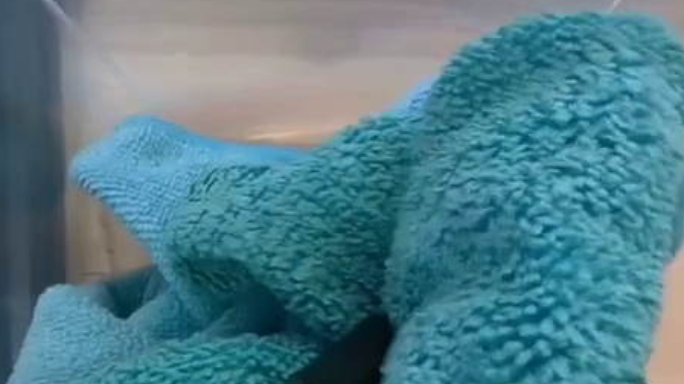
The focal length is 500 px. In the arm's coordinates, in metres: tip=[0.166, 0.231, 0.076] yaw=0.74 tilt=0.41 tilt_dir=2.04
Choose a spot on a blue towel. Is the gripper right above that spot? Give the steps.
Blue towel: pixel (479, 218)
Where the gripper would land: (412, 313)
Offset right in the picture ≈ -0.005 m, after correcting for the viewing angle (in raw pixels, the point is right of the landing spot)
Offset up in the picture ≈ 0.023 m
Picture right, in the arm's axes = (cos(yaw), sin(yaw)) = (cos(0.74), sin(0.74)) = (0.738, 0.674)
Picture up, in the arm's axes = (-sin(yaw), cos(yaw)) = (-0.674, 0.738)
Move = offset right · picture right + offset up · picture up = -0.005 · (0.738, 0.674) + 0.023 · (-0.674, 0.738) = (-0.019, 0.014) m
Target = tip + move = (0.166, 0.231) + (-0.019, 0.014) = (0.147, 0.245) m
Length of the move = √((-0.019)² + 0.014²) = 0.024 m
Lined up (within 0.02 m)? 0.024 ≥ 0.02, so no
